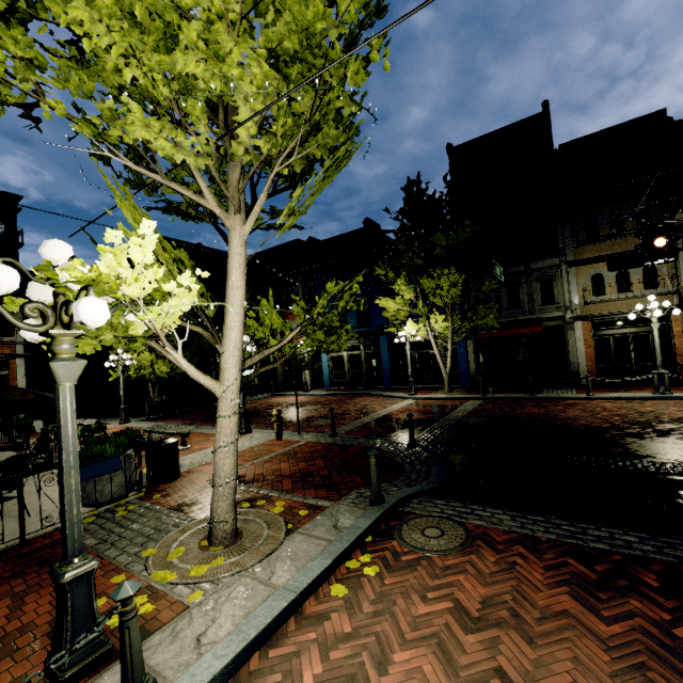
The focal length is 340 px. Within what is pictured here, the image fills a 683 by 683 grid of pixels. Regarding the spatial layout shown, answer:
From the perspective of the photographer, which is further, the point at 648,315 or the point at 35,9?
the point at 648,315

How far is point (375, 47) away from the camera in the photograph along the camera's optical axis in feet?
9.84

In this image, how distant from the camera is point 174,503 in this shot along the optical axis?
6.36 metres

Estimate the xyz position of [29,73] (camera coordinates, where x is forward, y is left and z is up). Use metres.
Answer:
(2.97, 2.72, 2.34)

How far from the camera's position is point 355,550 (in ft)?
14.9

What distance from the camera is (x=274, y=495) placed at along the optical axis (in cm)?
623

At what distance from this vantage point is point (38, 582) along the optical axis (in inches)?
167

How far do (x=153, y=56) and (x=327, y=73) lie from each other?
1.59 m

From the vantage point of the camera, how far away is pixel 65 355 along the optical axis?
2.99 m

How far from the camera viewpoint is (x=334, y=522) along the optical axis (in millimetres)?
5047

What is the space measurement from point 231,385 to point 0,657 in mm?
3178

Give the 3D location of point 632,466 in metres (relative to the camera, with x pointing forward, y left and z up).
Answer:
(6.48, -5.52, -2.38)

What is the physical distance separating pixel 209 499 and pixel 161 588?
2.53m

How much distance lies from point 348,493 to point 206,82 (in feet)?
20.0

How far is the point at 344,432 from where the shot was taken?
1136 cm

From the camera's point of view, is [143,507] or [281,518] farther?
[143,507]

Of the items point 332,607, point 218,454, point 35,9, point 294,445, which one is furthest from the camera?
point 294,445

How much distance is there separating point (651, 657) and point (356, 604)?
96.8 inches

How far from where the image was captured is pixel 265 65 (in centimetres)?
338

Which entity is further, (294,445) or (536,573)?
(294,445)

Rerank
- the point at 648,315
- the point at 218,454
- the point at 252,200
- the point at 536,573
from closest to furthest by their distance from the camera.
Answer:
the point at 536,573, the point at 218,454, the point at 252,200, the point at 648,315

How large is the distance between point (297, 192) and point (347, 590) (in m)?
4.48

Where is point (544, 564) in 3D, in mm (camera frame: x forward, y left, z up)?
(3936, -2343, -2564)
